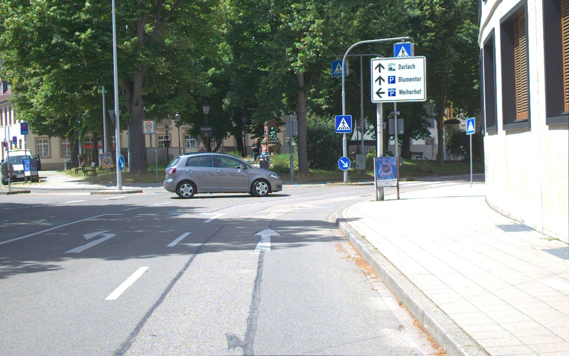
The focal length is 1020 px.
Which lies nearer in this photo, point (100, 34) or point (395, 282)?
point (395, 282)

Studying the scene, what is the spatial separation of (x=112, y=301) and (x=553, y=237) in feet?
24.6

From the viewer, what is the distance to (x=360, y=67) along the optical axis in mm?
60527

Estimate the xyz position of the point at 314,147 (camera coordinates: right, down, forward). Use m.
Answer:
(1.70, -1.43, 54.12)

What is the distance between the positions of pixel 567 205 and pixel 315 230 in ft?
21.5

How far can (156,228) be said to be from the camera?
67.0 feet

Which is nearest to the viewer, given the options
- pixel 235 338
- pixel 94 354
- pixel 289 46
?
pixel 94 354

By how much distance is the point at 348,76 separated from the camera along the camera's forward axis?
50.6 meters

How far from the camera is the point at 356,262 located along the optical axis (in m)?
13.6

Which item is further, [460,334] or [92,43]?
[92,43]

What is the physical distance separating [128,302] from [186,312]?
90 centimetres

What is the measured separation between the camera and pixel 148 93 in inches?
1968

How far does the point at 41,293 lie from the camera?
10.7 metres

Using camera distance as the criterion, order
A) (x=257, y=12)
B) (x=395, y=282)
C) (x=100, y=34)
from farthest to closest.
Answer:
(x=257, y=12) > (x=100, y=34) > (x=395, y=282)

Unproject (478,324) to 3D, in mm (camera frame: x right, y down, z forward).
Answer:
(1540, 1168, 7982)

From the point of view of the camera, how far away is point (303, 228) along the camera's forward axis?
20.3 metres

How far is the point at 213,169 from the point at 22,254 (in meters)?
20.3

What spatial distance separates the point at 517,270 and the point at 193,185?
80.4 feet

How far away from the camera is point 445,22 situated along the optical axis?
197 feet

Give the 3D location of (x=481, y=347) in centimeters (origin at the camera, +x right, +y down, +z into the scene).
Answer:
(139, 120, 711)

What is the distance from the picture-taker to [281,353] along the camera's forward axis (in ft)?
24.7

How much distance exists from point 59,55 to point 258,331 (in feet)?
134
